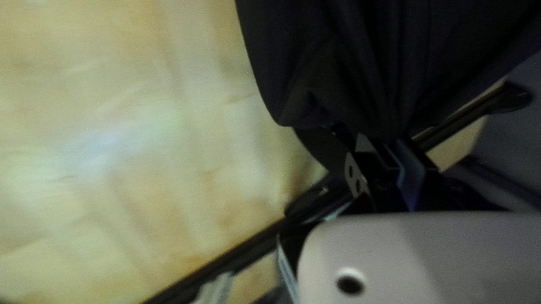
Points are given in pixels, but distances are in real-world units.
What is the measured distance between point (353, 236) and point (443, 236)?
0.022 metres

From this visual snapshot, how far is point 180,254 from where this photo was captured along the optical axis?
0.284m

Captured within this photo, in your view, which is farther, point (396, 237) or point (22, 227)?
point (22, 227)

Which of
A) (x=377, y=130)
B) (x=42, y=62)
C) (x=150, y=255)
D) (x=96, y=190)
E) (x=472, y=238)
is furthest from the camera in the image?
(x=150, y=255)

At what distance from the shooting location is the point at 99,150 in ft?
0.620

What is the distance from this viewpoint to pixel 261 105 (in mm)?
242

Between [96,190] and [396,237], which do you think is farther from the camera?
[96,190]

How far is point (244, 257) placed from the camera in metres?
0.332

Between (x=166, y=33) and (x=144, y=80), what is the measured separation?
0.031m

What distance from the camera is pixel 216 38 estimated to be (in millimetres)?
193

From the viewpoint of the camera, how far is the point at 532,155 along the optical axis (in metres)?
0.614

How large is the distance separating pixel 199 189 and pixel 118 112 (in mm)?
98

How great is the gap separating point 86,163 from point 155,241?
0.100 m

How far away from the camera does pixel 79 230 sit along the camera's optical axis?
211mm

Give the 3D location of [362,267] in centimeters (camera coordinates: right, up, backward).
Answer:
(2.2, -2.7, -6.8)

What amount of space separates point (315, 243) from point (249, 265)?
288 millimetres

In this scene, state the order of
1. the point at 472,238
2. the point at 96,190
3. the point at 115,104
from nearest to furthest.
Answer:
the point at 472,238, the point at 115,104, the point at 96,190

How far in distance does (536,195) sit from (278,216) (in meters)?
0.638

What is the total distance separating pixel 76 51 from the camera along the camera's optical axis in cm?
15.5

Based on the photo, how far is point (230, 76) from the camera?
21.3cm

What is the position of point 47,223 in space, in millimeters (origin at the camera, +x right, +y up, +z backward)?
(-144, -50, -196)

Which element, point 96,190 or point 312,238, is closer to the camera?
point 312,238

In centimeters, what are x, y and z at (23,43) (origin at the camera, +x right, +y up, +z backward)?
(-11.6, 5.0, -14.2)
